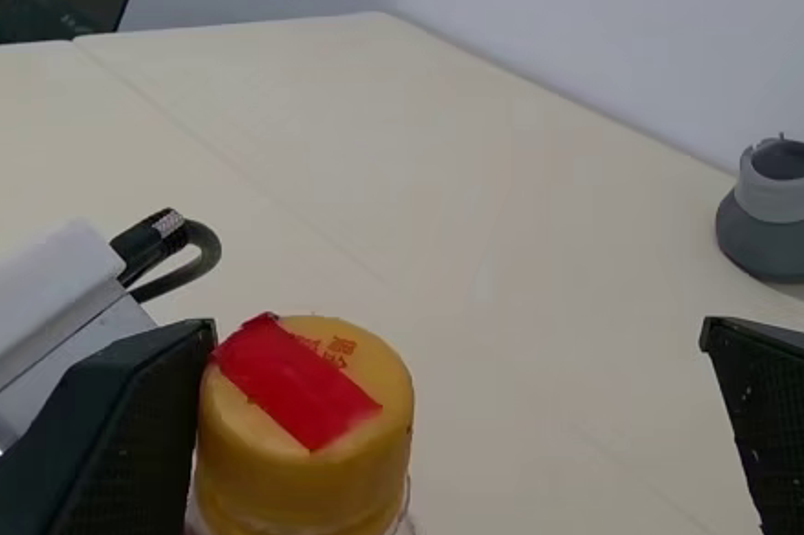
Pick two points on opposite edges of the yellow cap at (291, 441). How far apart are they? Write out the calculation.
Actual size ≈ 2.6 cm
Edges: (200, 435), (408, 450)
Size in pixels = √((408 - 200)² + (450 - 435)²) = 209 px
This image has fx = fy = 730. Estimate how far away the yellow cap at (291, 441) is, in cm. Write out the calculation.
Depth = focal length · actual size / size in pixels = 730 · 2.6 / 209 = 9.1 cm
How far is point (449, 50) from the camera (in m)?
0.793
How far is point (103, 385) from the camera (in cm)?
7.3
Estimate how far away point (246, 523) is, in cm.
9.1
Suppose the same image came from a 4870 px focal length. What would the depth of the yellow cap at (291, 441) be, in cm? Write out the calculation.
Depth = focal length · actual size / size in pixels = 4870 · 2.6 / 209 = 60.6 cm
